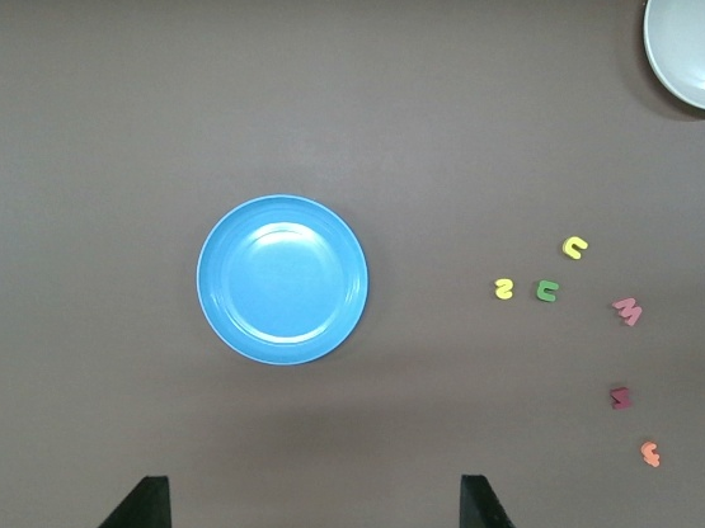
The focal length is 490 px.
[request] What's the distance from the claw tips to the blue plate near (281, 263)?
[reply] 0.438 m
